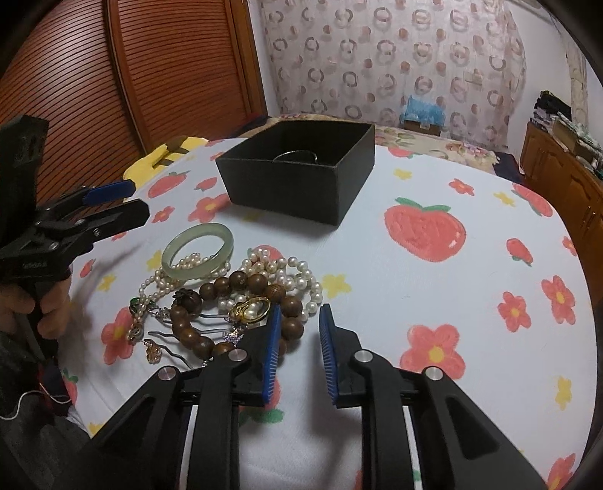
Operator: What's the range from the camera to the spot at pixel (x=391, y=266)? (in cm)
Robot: 16.3
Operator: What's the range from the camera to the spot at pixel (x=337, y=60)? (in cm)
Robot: 146.5
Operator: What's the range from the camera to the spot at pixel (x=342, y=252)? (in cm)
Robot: 17.8
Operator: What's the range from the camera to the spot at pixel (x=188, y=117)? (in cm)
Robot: 85.6
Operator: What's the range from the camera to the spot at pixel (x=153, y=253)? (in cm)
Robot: 21.2
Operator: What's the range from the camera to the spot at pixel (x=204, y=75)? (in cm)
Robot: 81.9
